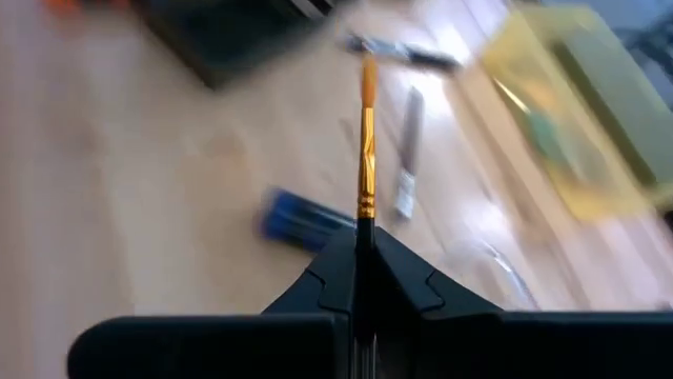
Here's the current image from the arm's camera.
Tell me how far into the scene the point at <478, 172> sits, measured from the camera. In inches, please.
It's 13.4 inches away.
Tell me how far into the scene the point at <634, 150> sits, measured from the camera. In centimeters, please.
The point at <634, 150> sits about 44.7 centimeters away.
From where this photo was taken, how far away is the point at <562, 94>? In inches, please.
Close to 14.0 inches.
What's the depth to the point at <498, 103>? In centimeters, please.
Its depth is about 40.1 centimeters.
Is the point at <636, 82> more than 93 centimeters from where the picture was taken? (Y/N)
N
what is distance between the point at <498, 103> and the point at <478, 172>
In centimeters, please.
11.4 centimeters
